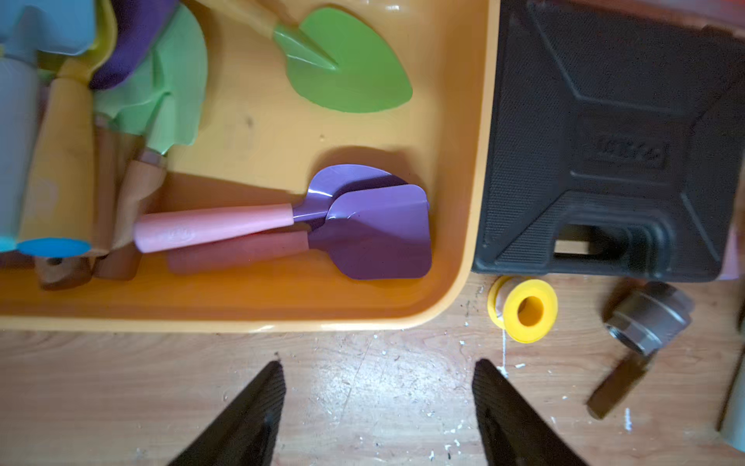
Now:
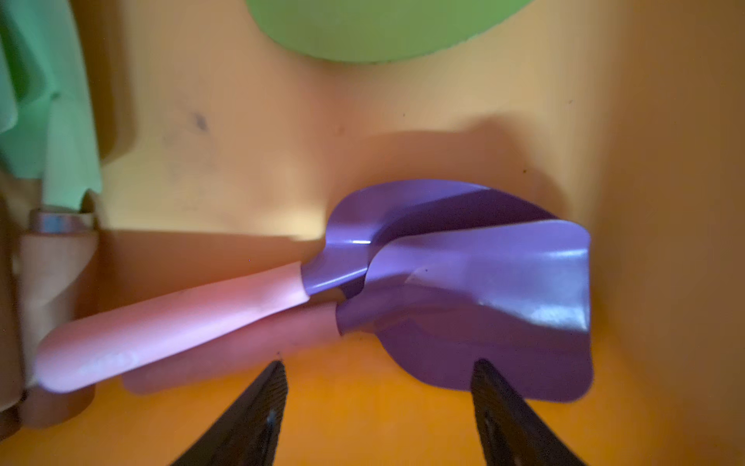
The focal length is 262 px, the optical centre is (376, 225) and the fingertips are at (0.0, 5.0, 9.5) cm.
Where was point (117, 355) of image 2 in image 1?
[183, 231]
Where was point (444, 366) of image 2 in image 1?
[362, 268]
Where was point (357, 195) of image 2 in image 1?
[326, 170]
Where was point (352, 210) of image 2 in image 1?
[323, 177]
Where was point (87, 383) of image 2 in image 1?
[159, 248]
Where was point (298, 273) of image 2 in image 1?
[290, 208]
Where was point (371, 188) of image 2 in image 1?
[333, 166]
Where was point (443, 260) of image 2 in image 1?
[366, 205]
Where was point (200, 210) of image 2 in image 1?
[235, 168]
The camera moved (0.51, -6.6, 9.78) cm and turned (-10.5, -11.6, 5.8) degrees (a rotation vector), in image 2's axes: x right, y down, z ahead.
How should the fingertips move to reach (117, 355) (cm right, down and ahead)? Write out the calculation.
Same point in image 1: (183, 231)
Lens distortion: small
With the camera's turn undone = (183, 231) rotated by (10.5, 11.6, -5.8) degrees = (253, 200)
Disparity in y = 200 − 355 = -155 px
Pixels from centre = 200 − 225 = -25 px
Depth = (focal length × move down − pixels from centre × move ahead) ÷ disparity = (262 × (-6.6) − (-25) × 9.78) ÷ (-155) = (-1729.2 − (-244.5)) ÷ (-155) = -1484.7 ÷ (-155) = 9.6 cm
Right of the camera ≈ -9.6 cm
Down from the camera ≈ 4.5 cm
From the fingertips = (right, down, depth) − fingertips = (-9.6, 4.5, 9.6) − (0.0, 5.0, 9.5) = (-9.6, -0.5, 0.1) cm
Between the fingers? no
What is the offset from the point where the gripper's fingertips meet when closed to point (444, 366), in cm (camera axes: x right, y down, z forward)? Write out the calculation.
Same point in image 1: (362, 268)
Lens distortion: small
With the camera's turn undone = (362, 268) rotated by (10.5, 11.6, -5.8) degrees = (417, 218)
Disparity in y = 218 − 366 = -148 px
Pixels from centre = 218 − 225 = -7 px
Depth = (focal length × move down − pixels from centre × move ahead) ÷ disparity = (262 × (-6.6) − (-7) × 9.78) ÷ (-148) = (-1729.2 − (-68.46)) ÷ (-148) = -1660.74 ÷ (-148) = 11.2 cm
Right of the camera ≈ 2.9 cm
Down from the camera ≈ 5.7 cm
From the fingertips = (right, down, depth) − fingertips = (2.9, 5.7, 11.2) − (0.0, 5.0, 9.5) = (2.9, 0.7, 1.7) cm
Between the fingers? maybe
